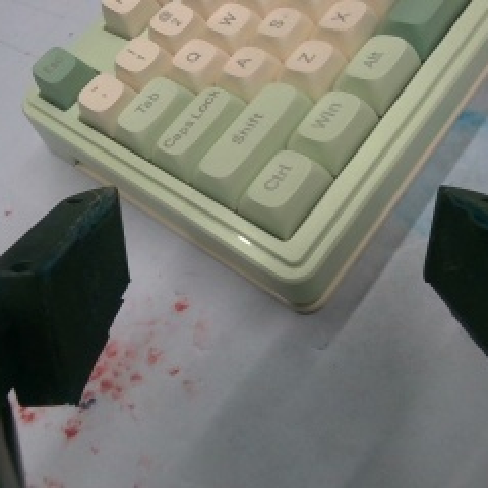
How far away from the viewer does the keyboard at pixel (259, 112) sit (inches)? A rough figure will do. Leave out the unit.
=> 5
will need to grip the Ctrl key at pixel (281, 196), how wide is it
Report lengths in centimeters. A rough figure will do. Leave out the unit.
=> 2
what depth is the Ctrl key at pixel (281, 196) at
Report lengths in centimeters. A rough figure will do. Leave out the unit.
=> 12
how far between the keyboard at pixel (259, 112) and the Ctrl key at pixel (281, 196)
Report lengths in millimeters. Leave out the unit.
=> 31
